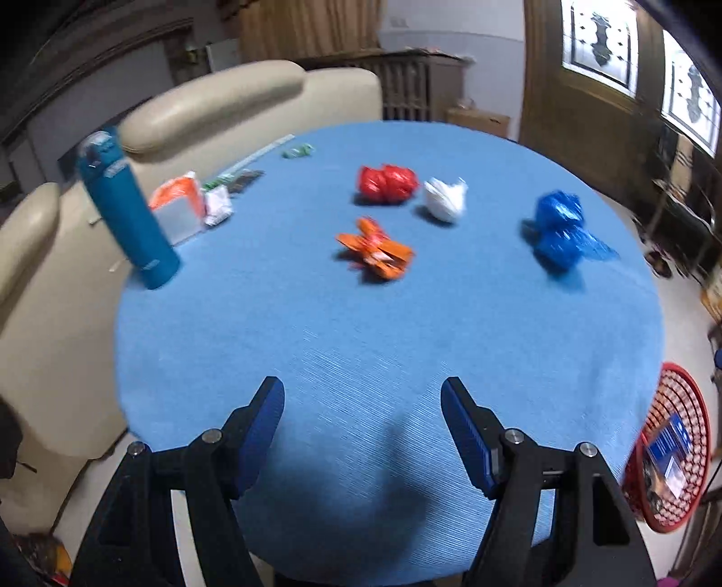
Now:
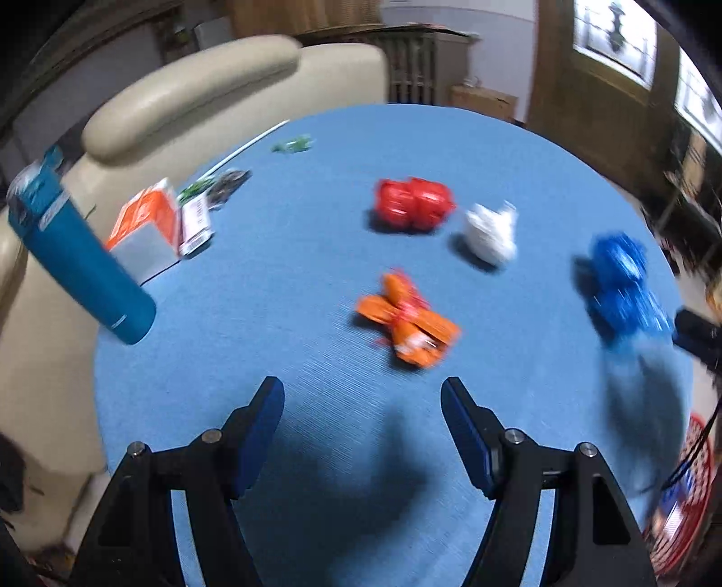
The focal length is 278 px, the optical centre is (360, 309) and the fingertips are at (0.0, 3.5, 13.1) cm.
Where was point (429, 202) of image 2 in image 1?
[396, 179]
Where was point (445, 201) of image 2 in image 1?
[410, 180]
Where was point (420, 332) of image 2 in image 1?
[383, 253]
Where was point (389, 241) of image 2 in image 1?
[367, 210]
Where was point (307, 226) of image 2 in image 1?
[306, 204]
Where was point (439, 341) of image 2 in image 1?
[397, 258]
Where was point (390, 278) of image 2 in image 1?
[362, 221]
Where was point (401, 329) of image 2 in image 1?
[369, 250]
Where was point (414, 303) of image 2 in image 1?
[379, 236]
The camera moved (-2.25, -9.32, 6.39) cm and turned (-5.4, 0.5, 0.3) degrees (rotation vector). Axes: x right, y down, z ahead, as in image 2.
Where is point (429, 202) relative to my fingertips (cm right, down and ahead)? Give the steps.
Same point in image 1: (396, 179)
Lens distortion: too large to triangulate
Estimated depth ≈ 24.0 cm
Right of the camera ≈ 6.5 cm
Down from the camera ≈ -10.1 cm
From the fingertips = (right, down, depth) − fingertips = (6.5, -10.1, 24.0) − (0.0, 3.5, 13.1) = (6.5, -13.6, 10.9) cm
Is that point where the fingertips would close? no
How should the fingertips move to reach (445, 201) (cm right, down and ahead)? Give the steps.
Same point in image 1: (410, 180)
Lens distortion: too large to triangulate
Estimated depth ≈ 24.3 cm
Right of the camera ≈ 8.2 cm
Down from the camera ≈ -10.4 cm
From the fingertips = (right, down, depth) − fingertips = (8.2, -10.4, 24.3) − (0.0, 3.5, 13.1) = (8.2, -13.9, 11.2) cm
Is that point where the fingertips would close? no
